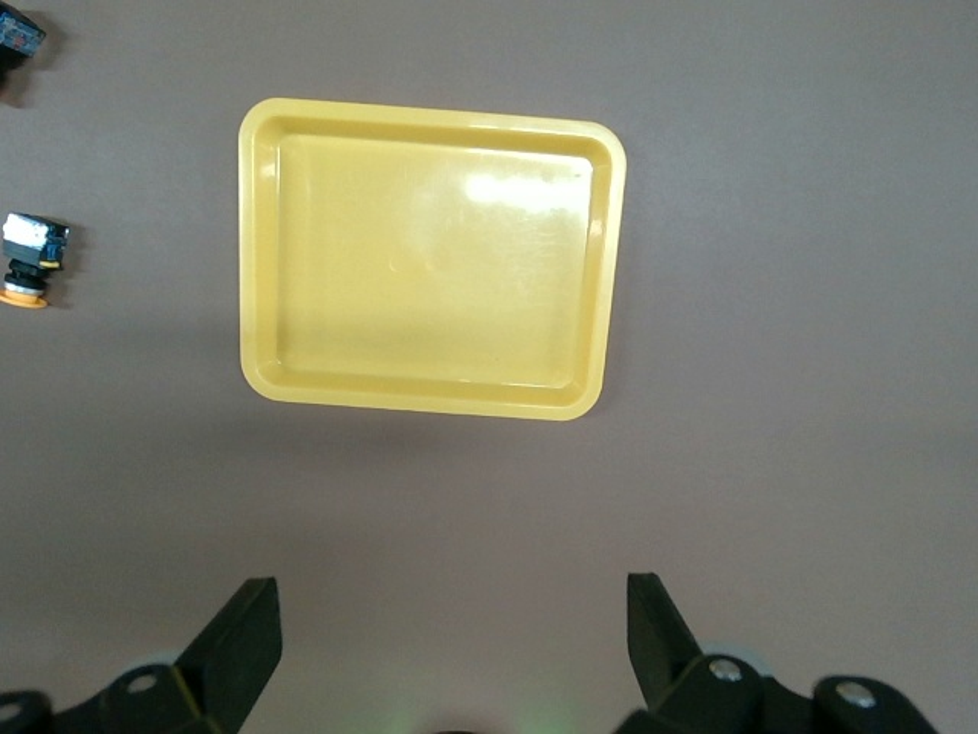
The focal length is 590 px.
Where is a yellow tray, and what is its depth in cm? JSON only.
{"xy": [431, 257], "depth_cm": 54.3}
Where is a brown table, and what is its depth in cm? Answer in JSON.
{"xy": [795, 306], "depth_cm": 54.9}
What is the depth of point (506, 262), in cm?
54.3
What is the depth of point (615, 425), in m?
0.574
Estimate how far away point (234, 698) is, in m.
0.124
